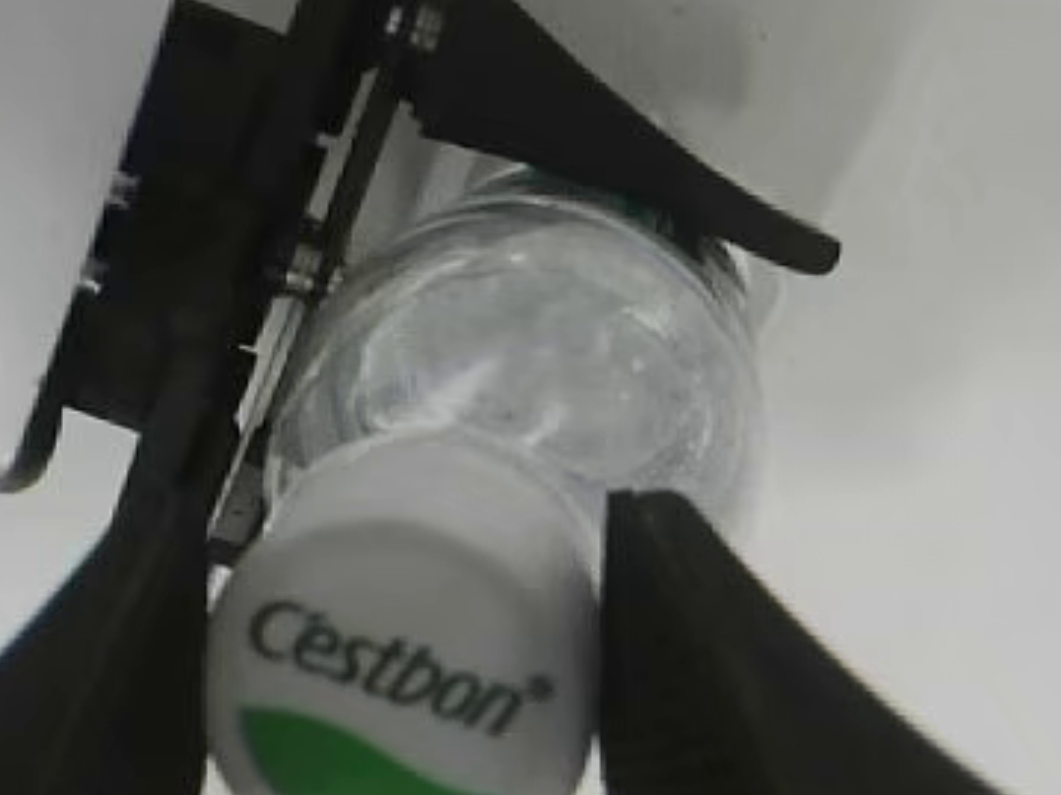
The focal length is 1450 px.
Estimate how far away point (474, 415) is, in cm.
15.0
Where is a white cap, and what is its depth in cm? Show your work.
Pixel: (406, 633)
Edge pixels: (208, 663), (595, 663)
Span in the image = 595 - 208 = 387 px
True span ~ 2.7 cm
Depth = focal length * true span / span in the image = 1450 * 2.7 / 387 = 10.1 cm
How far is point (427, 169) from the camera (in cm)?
26.9
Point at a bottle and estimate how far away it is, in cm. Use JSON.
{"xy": [539, 353], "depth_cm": 15.3}
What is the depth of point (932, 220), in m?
0.26
